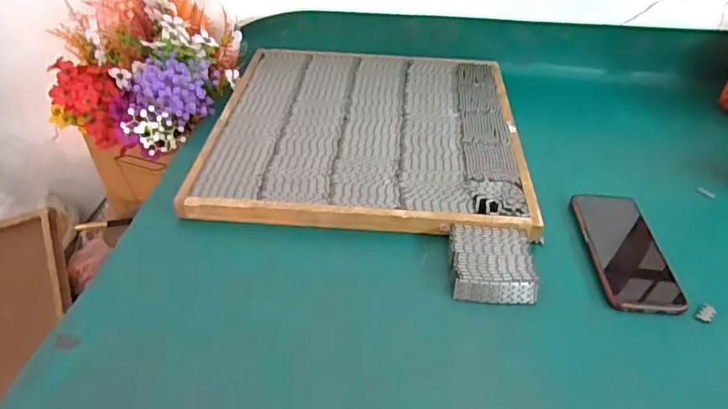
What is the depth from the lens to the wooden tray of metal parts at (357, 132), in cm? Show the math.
Opposite edges: (174, 197), (543, 220)
Physical span across the line of sight ~ 51.2 cm
Span in pixels = sqrt((543 - 174)**2 + (220 - 197)**2) = 370 px
Focal length ~ 510 px
Distance from the camera = focal length * physical span / span in pixels = 510 * 51.2 / 370 = 70.6 cm
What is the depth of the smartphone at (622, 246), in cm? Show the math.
Opposite edges: (590, 194), (653, 313)
Physical span across the line of sight ~ 14.6 cm
Span in pixels = sqrt((653 - 590)**2 + (313 - 194)**2) = 135 px
Distance from the camera = focal length * physical span / span in pixels = 510 * 14.6 / 135 = 55.2 cm
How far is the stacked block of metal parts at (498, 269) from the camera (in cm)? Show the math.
Opposite edges: (449, 264), (533, 264)
Physical span across the line of sight ~ 8.6 cm
Span in pixels = 533 - 449 = 84 px
Distance from the camera = focal length * physical span / span in pixels = 510 * 8.6 / 84 = 52.2 cm
